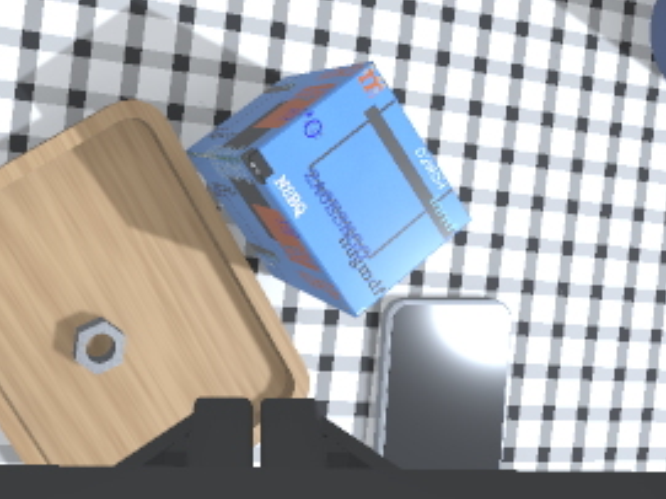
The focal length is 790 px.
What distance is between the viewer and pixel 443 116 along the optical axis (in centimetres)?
38.8

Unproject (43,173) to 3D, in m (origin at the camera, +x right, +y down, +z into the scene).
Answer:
(-0.118, -0.031, 0.311)

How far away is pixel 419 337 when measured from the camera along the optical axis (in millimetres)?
389

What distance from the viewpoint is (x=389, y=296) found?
389 mm

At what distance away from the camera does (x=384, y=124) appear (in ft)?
0.92

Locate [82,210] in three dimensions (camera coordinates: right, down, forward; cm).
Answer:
(-10.4, -1.6, 32.0)

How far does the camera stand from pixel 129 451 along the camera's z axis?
0.34 m

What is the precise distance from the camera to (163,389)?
1.133 ft

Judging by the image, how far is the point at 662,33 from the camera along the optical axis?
42.5cm

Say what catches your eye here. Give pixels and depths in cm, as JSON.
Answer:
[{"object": "tray", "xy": [84, 261], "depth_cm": 32.3}, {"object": "box", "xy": [330, 185], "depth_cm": 27.4}, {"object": "phone", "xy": [443, 382], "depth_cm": 39.8}, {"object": "nut", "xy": [109, 355], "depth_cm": 32.8}]

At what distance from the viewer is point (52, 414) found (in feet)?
1.07
